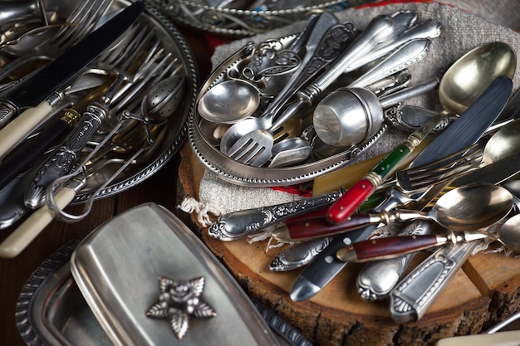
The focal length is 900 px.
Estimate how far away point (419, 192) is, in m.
0.587
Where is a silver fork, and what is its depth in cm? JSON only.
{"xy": [322, 202], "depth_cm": 59.0}
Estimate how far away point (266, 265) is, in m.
0.579
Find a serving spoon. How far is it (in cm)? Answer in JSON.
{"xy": [452, 101], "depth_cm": 66.3}
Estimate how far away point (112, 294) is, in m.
0.526
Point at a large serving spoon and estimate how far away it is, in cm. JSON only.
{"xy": [443, 211], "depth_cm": 57.8}
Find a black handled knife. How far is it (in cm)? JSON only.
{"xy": [473, 124], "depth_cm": 61.7}
